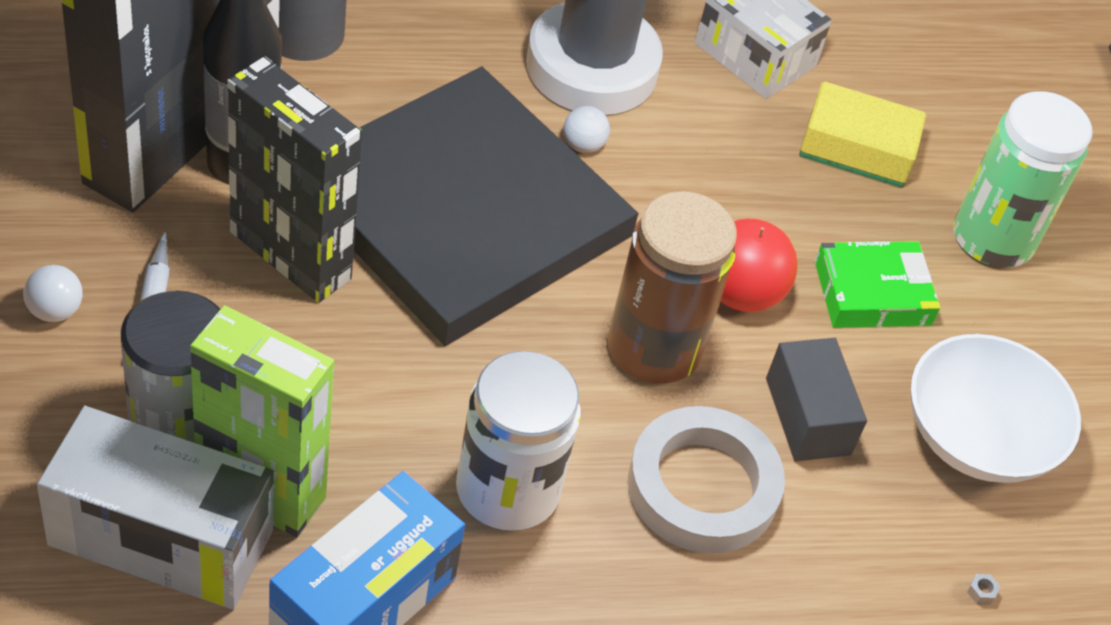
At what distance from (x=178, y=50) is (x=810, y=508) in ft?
1.947

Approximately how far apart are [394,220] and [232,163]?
0.452ft

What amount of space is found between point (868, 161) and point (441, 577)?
0.564 metres

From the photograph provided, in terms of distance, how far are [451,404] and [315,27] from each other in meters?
0.382

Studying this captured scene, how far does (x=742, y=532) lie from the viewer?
1.296m

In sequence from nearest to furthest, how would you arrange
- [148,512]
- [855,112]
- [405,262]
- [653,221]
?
1. [148,512]
2. [653,221]
3. [405,262]
4. [855,112]

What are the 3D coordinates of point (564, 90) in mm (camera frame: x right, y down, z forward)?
(8, -193, 1553)

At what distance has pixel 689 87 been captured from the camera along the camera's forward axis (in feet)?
5.278

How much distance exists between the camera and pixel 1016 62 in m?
1.689

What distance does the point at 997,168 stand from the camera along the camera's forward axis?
1.449m

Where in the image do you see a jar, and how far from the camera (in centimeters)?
(517,440), 120.8 centimeters

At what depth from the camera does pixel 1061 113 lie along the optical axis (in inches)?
56.52

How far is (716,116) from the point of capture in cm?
159.1

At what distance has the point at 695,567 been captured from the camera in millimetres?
1300

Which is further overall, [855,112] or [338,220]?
[855,112]

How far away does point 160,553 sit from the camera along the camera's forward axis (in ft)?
3.938

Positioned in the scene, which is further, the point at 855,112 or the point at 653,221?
the point at 855,112

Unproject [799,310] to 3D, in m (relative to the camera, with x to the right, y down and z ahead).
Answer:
(0.200, -0.002, 1.464)
